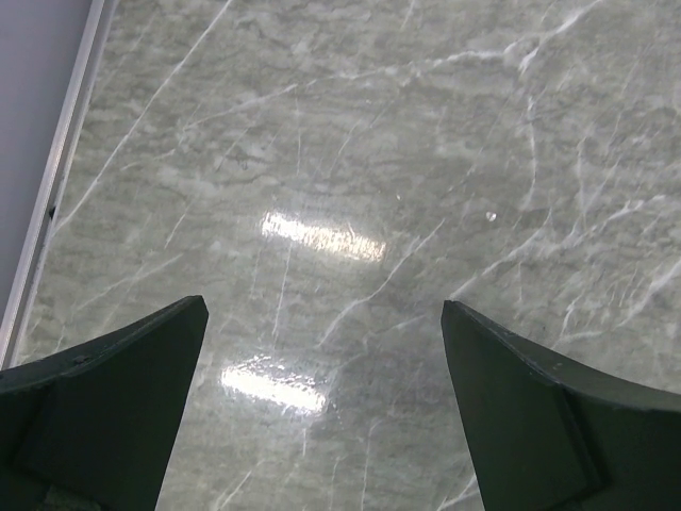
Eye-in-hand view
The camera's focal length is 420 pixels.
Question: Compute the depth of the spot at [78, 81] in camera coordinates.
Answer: 34.2cm

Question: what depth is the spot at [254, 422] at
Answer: 31.0cm

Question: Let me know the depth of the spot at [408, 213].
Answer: 30.8cm

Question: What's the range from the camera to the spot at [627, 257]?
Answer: 29.6cm

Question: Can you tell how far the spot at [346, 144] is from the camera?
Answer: 31.4cm

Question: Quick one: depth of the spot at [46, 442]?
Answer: 7.1cm

